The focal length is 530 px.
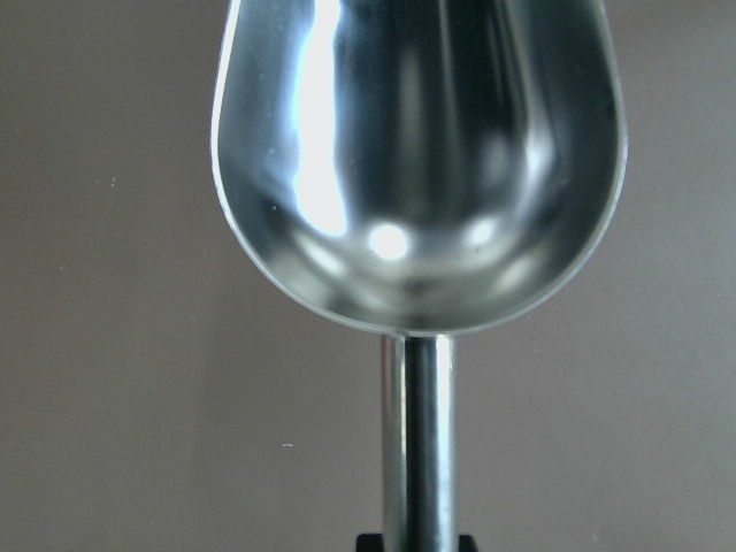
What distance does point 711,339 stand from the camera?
312mm

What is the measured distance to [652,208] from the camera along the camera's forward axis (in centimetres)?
31.0

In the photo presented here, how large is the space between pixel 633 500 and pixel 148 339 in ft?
0.98

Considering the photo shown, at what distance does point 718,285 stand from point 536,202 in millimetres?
245

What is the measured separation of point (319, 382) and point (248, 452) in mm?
58

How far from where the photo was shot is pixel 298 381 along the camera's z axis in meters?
0.31

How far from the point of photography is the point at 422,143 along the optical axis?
0.13m

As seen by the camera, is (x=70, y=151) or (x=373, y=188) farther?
(x=70, y=151)

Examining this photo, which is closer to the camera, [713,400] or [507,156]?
[507,156]

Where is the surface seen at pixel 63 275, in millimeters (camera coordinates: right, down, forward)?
(-177, 1, 309)

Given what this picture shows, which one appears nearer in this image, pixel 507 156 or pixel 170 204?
pixel 507 156

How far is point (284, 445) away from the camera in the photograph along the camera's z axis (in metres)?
0.31

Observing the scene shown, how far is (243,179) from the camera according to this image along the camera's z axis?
125mm

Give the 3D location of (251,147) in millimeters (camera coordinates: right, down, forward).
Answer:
(-28, -30, 126)

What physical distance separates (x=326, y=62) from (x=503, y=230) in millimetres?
59

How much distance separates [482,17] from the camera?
0.418 feet

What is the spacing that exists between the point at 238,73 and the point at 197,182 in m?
0.20

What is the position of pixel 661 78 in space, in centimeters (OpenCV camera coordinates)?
(17.0, -11.4, 30.9)

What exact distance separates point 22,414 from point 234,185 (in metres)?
0.27

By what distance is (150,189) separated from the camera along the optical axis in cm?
30.8

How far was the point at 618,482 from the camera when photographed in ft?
1.02
